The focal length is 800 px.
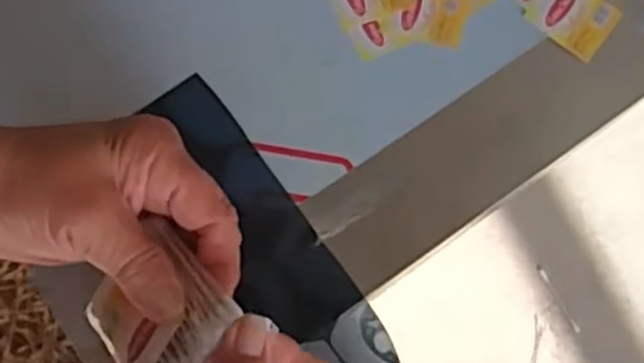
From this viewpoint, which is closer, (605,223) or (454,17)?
(454,17)

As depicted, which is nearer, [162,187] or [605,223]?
[162,187]

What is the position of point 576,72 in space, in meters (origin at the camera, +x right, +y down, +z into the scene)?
(0.137, -0.058, 0.428)

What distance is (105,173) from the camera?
0.312 m

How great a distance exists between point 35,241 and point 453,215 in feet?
0.659

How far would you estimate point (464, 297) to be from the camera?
852mm

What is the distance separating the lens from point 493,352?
0.840 meters

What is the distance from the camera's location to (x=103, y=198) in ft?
1.014

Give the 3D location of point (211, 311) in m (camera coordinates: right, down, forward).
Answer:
(-0.043, 0.050, 0.312)

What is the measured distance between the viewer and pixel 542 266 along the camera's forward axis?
0.863m

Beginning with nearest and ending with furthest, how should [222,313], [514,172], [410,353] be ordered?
[222,313] → [514,172] → [410,353]

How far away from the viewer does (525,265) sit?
0.863m

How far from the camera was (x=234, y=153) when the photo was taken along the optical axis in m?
0.414

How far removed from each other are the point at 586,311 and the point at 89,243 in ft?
2.197

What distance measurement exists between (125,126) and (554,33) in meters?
0.243

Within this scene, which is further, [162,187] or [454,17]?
[454,17]

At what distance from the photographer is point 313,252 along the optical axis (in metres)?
0.398

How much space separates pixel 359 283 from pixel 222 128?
107 millimetres

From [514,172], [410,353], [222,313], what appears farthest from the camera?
[410,353]

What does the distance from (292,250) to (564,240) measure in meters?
0.550

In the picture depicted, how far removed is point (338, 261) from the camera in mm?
398

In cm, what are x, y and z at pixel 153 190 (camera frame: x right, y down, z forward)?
(-6.8, 0.4, 32.0)

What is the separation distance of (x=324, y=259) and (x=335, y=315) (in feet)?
0.090
